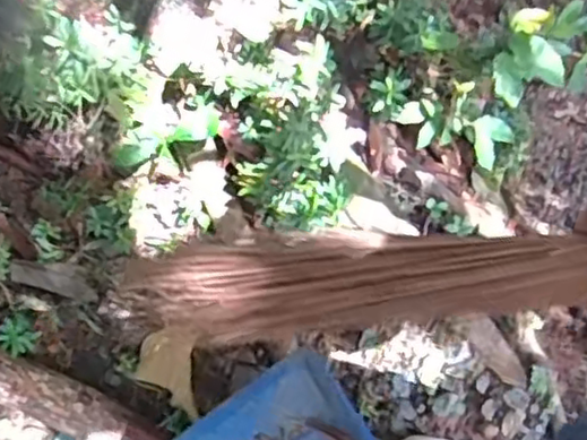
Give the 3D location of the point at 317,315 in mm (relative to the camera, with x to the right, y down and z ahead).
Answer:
(20, 82, 661)

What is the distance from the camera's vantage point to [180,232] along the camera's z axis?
3.854 feet

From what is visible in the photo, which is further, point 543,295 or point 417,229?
point 417,229

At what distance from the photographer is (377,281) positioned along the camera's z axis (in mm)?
596

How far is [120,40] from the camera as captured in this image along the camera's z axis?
1.053 metres

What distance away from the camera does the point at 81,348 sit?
44.31 inches

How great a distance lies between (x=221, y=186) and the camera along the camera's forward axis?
112.6 centimetres

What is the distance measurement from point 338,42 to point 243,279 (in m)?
0.686

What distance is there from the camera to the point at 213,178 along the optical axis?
3.693 ft

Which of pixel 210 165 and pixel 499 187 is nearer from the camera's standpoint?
pixel 210 165

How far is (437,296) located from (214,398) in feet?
2.128

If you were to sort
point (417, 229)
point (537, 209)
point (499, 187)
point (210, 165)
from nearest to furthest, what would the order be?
point (210, 165) → point (417, 229) → point (499, 187) → point (537, 209)

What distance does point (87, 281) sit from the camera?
3.717ft

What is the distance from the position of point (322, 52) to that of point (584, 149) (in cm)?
94.2

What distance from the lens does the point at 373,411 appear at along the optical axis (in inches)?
47.41

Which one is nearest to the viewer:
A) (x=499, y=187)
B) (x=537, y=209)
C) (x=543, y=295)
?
(x=543, y=295)

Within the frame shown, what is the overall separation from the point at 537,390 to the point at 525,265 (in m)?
0.808

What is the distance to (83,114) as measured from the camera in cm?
104.3

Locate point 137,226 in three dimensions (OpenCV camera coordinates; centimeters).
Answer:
(-24.5, 1.0, 116.9)

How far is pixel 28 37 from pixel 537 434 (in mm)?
976

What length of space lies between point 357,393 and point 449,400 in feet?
0.487

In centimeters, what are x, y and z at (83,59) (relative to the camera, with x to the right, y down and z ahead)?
(-28.0, -21.3, 97.5)

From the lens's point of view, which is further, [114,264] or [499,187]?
[499,187]
